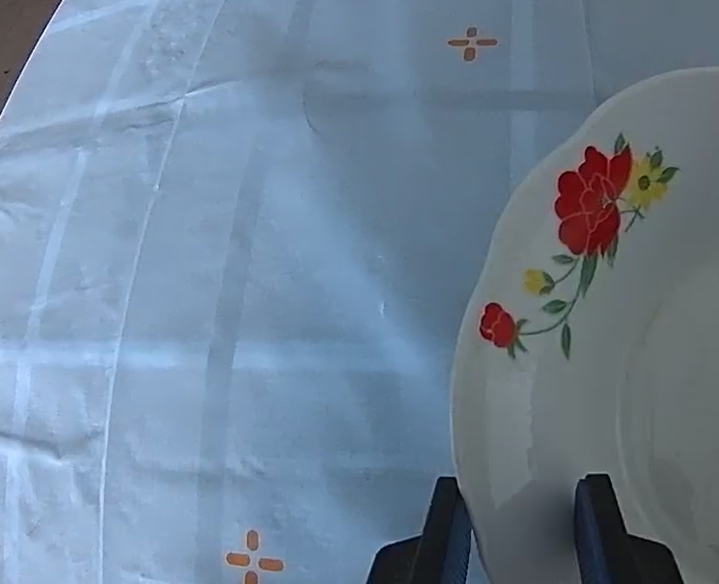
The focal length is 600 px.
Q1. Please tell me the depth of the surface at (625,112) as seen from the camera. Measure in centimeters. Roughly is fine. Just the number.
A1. 13

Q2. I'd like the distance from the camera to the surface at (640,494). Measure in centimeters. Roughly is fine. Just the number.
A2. 13

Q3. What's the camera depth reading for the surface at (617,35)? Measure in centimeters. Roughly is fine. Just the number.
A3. 23

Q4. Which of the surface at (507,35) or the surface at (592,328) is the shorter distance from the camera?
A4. surface at (592,328)

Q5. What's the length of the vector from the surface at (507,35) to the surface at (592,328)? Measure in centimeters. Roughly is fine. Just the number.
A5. 16

